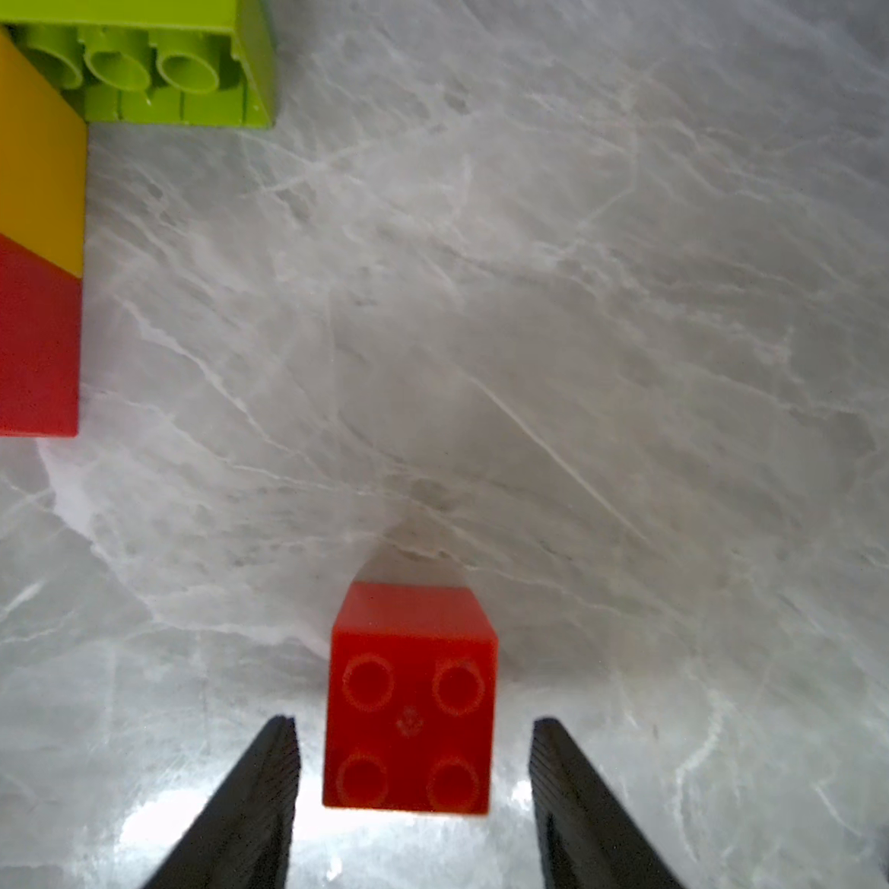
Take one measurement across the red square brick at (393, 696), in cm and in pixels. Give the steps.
Physical size ≈ 3.1 cm
Opposite edges: (329, 693), (494, 703)
Size in pixels = sqrt((494 - 329)^2 + (703 - 693)^2) = 165 px
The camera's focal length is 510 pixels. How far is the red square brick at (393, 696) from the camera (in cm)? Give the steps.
Depth = focal length * physical size / size in pixels = 510 * 3.1 / 165 = 9.6 cm
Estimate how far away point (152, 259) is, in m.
0.134
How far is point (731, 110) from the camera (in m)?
0.139
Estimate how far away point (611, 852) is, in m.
0.065
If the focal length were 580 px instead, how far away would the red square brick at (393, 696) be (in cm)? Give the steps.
Depth = focal length * physical size / size in pixels = 580 * 3.1 / 165 = 10.9 cm
